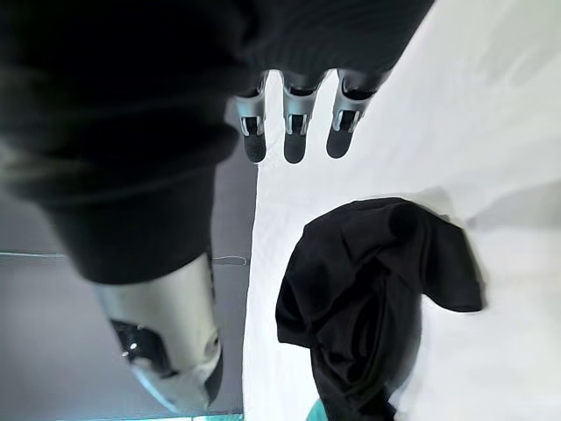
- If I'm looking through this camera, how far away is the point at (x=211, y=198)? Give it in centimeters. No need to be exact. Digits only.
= 6
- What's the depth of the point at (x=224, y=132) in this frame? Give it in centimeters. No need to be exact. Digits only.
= 5
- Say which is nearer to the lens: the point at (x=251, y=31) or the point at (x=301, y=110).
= point at (x=251, y=31)
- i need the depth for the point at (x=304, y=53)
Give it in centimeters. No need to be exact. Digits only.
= 6
